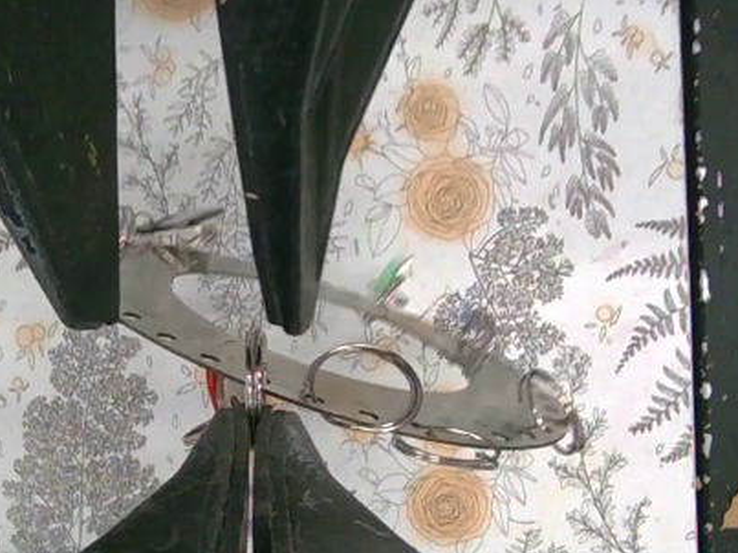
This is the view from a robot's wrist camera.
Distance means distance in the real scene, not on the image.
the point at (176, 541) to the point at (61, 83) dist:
7.6cm.
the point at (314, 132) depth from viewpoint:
10.8cm.
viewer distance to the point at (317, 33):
9.6cm.
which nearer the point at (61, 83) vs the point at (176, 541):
The point at (176, 541).
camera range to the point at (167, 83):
39.1cm.
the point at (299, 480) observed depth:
10.2cm.
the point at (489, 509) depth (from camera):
38.1cm.
